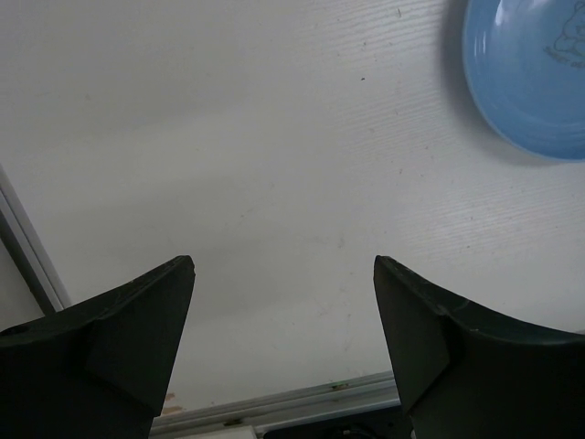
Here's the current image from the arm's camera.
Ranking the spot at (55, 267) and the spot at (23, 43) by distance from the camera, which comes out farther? spot at (55, 267)
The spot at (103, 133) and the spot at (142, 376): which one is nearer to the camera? spot at (142, 376)
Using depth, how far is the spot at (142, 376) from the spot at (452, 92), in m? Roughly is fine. 0.30
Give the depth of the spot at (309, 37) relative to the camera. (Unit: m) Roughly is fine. 0.28
